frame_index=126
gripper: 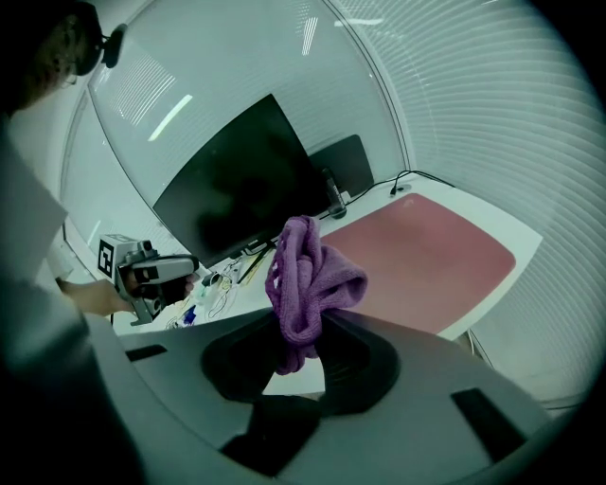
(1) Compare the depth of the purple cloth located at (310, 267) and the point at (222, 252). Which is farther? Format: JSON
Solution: {"answer": "point at (222, 252)"}
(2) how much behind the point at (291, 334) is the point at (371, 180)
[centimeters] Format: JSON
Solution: {"answer_cm": 48.3}
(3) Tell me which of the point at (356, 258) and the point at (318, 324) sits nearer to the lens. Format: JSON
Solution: {"answer": "point at (318, 324)"}
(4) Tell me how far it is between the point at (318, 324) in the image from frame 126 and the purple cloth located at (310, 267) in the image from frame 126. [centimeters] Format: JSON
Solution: {"answer_cm": 3.9}
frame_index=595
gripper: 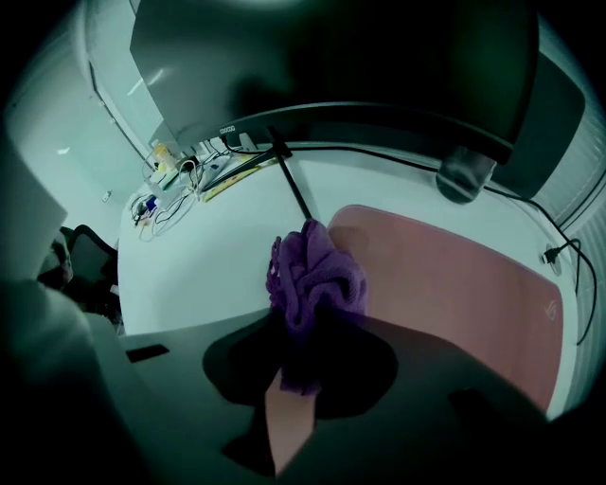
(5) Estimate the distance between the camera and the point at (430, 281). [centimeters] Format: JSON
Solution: {"answer_cm": 11.4}
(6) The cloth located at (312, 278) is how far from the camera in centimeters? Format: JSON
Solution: {"answer_cm": 10.0}
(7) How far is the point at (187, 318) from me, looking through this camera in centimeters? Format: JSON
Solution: {"answer_cm": 15.4}
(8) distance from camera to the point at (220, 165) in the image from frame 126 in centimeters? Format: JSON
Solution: {"answer_cm": 36.6}
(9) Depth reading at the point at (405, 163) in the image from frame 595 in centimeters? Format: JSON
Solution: {"answer_cm": 20.9}
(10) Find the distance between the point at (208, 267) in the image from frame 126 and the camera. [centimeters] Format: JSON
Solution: {"answer_cm": 59.1}
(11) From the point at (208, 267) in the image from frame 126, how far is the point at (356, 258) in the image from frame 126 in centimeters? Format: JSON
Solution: {"answer_cm": 62.8}
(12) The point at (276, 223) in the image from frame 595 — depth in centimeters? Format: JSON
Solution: {"answer_cm": 20.1}
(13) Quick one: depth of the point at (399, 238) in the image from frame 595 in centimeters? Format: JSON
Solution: {"answer_cm": 14.6}
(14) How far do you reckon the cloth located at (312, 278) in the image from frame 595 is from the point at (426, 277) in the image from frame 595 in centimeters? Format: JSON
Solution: {"answer_cm": 12.1}
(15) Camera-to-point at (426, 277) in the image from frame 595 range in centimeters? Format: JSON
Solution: {"answer_cm": 11.8}
